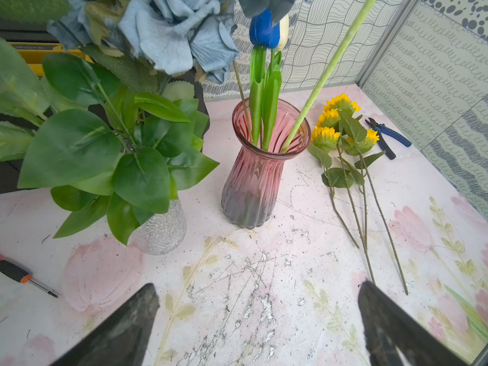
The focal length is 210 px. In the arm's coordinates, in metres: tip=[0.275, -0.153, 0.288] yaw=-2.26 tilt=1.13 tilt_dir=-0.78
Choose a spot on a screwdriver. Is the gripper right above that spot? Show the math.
Screwdriver: pixel (16, 271)
Going straight down, the gripper lands at: (223, 329)
Offset right in the image ≈ -0.294 m
Offset up in the image ≈ 0.057 m
Image right, in the arm's axes = (cos(yaw), sin(yaw)) = (cos(-2.26), sin(-2.26)) = (-0.636, -0.772)
Image up, in the arm's axes = (-sin(yaw), cos(yaw)) = (0.772, -0.636)
Move = offset right × image right + offset up × image up = -0.294 × (-0.636, -0.772) + 0.057 × (0.772, -0.636) = (0.231, 0.191) m
Target = tip + move = (0.275, -0.153) + (0.231, 0.191) = (0.506, 0.038) m
Length of the move = √(0.231² + 0.191²) = 0.300 m
Lined up (within 0.02 m)? 0.300 ≥ 0.02, so no
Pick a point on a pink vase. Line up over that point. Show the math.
Pink vase: pixel (250, 188)
Going straight down, the gripper lands at: (223, 329)
Offset right in the image ≈ 0.017 m
Offset up in the image ≈ 0.158 m
Image right, in the arm's axes = (cos(yaw), sin(yaw)) = (cos(-2.26), sin(-2.26)) = (-0.636, -0.772)
Image up, in the arm's axes = (-sin(yaw), cos(yaw)) = (0.772, -0.636)
Move = offset right × image right + offset up × image up = 0.017 × (-0.636, -0.772) + 0.158 × (0.772, -0.636) = (0.111, -0.114) m
Target = tip + move = (0.275, -0.153) + (0.111, -0.114) = (0.386, -0.267) m
Length of the move = √(0.111² + (-0.114)²) = 0.159 m
Lined up before moving (within 0.02 m)? 0.159 ≥ 0.02, so no
